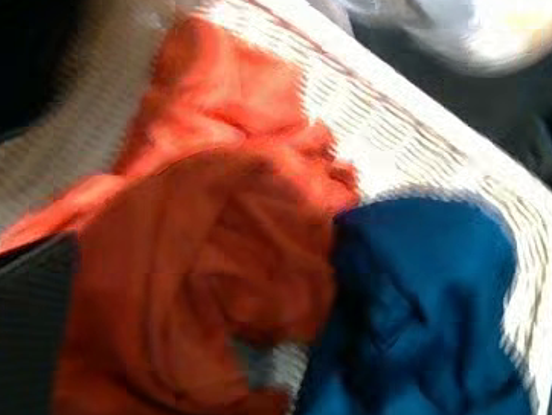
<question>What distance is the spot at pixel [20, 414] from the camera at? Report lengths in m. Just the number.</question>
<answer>0.085</answer>
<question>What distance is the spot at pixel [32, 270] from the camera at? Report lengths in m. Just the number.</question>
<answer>0.087</answer>
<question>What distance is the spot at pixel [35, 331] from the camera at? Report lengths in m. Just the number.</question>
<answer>0.088</answer>
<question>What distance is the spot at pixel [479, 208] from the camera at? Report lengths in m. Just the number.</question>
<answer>0.307</answer>
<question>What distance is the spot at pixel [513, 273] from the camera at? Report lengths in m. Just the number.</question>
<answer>0.316</answer>
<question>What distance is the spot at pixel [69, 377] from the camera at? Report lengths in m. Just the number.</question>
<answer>0.304</answer>
